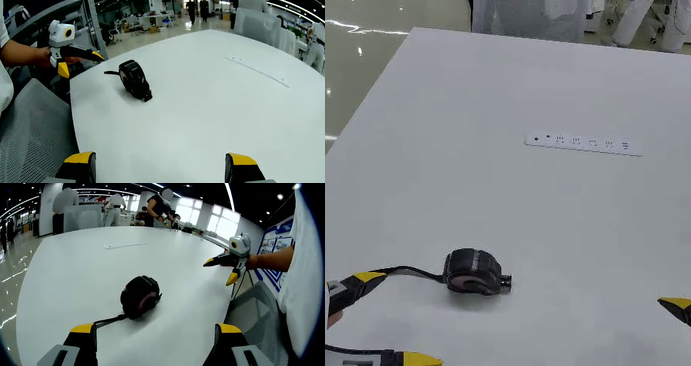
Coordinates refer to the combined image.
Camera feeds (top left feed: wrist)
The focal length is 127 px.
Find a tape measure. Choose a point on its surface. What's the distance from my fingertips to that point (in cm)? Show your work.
Where the fingertips would meet: pixel (164, 148), depth ≈ 12.5 cm
Tape measure: pixel (134, 78), depth ≈ 30.6 cm
Ahead = object depth - fingertip depth = 30.6 - 12.5 = 18.1 cm
Right of the fingertips ≈ -6.9 cm
Down from the fingertips ≈ -9.1 cm
Distance = √(ahead² + right² + down²) = √(18.1² + (-6.9)² + (-9.1)²) = 21.4 cm
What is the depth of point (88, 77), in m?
0.51
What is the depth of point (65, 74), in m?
0.26
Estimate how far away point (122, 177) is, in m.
0.16
